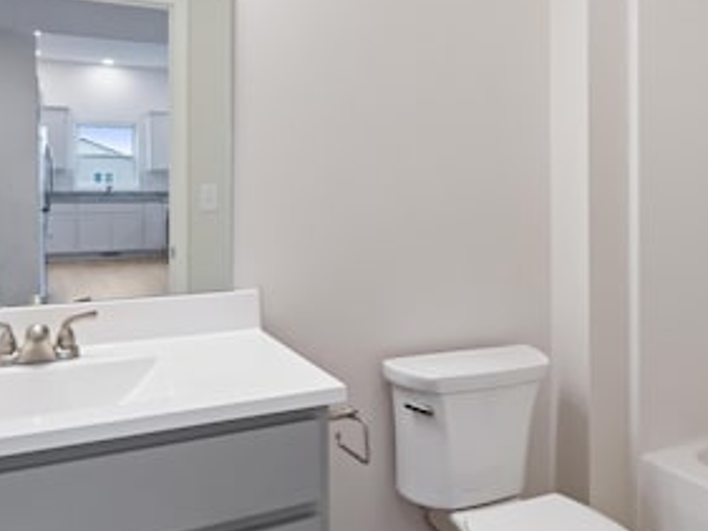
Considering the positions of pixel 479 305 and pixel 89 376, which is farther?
pixel 479 305

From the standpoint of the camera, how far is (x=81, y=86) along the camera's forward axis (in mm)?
1690

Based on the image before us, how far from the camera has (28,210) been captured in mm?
1709

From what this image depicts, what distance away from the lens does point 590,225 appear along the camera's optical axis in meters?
2.06

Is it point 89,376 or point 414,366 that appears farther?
point 414,366

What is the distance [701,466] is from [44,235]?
1.83 m

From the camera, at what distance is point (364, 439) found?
202 centimetres

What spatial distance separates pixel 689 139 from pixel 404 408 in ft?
3.94

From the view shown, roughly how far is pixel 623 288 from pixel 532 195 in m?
0.39

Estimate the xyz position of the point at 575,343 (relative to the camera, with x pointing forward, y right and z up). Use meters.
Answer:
(2.15, 0.67, -0.23)

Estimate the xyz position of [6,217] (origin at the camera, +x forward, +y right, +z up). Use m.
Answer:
(1.69, -0.73, 0.11)

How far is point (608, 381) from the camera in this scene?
84.4 inches

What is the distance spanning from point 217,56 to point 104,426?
0.95 metres

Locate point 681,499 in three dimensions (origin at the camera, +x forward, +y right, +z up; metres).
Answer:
(2.01, 0.92, -0.65)

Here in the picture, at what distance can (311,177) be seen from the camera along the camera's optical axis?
6.17 ft

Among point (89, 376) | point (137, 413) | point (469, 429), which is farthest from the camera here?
point (469, 429)

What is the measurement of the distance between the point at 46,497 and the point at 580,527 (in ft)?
3.59

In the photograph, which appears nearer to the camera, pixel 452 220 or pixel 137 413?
pixel 137 413

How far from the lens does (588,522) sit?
5.48 ft

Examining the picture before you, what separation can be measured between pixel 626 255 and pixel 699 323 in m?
0.36

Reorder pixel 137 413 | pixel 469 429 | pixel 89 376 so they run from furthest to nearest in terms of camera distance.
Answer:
1. pixel 469 429
2. pixel 89 376
3. pixel 137 413

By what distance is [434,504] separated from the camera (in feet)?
6.33

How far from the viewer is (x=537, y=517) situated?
5.57 feet
